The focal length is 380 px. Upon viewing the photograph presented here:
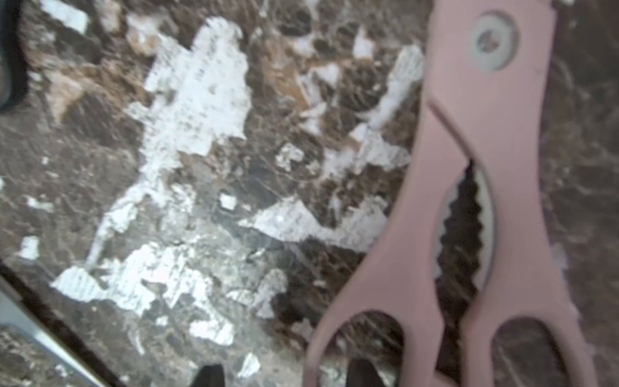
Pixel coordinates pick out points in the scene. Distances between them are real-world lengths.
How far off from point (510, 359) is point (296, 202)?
0.227ft

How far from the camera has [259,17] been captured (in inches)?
3.99

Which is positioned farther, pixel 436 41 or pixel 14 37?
pixel 14 37

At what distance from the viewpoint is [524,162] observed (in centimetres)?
9.4

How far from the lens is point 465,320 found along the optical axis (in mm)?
105

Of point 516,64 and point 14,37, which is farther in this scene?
point 14,37

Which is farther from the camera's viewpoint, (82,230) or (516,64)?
(82,230)

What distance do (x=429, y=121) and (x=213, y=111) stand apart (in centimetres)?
5.9

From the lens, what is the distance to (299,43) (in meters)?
0.101

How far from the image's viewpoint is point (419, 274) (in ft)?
0.321

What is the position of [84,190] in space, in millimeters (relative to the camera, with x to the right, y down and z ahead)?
(-75, -1, 119)

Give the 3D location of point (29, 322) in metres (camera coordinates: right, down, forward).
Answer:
(-0.097, 0.041, 0.125)

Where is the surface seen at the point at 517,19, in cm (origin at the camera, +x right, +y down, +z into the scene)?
(4.7, -3.7, 8.8)

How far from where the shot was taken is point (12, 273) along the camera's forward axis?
0.424 feet

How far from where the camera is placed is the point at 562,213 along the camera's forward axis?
0.100m

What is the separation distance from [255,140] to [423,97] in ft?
0.151

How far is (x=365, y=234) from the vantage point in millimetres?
108

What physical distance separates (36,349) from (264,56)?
0.129 metres

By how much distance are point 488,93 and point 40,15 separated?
13.2 centimetres

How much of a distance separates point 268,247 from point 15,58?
98 millimetres

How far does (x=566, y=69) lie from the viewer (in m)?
0.094
